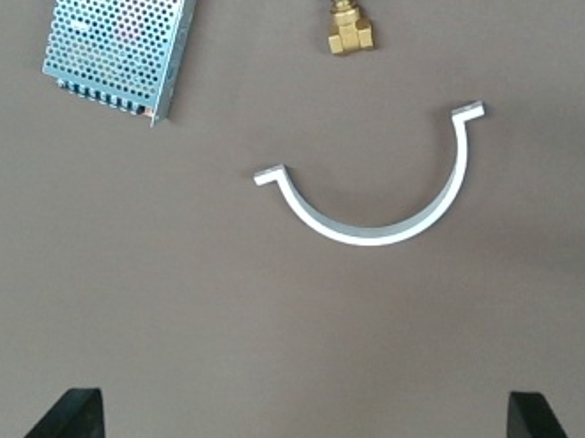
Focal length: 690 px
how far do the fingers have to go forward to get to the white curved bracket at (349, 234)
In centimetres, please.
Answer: roughly 42.5 cm
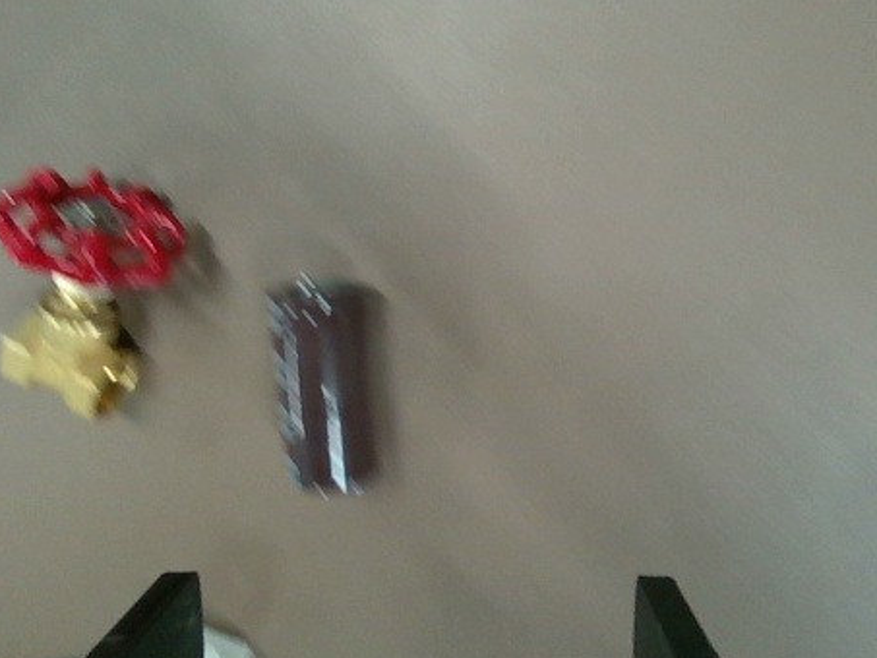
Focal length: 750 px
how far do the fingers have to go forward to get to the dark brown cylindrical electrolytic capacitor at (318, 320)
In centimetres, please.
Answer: roughly 6.2 cm
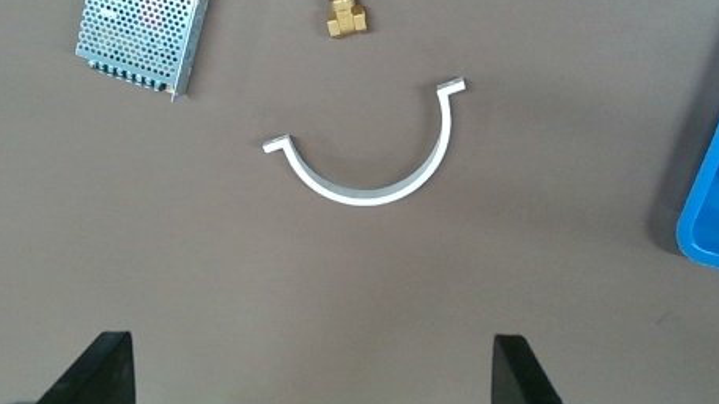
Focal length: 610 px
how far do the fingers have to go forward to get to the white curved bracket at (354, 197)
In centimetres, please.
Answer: roughly 43.0 cm
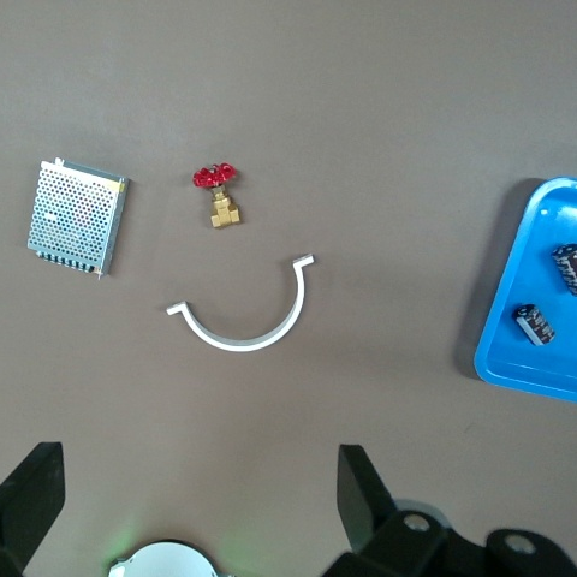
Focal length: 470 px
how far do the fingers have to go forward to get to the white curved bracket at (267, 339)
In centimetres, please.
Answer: roughly 44.2 cm
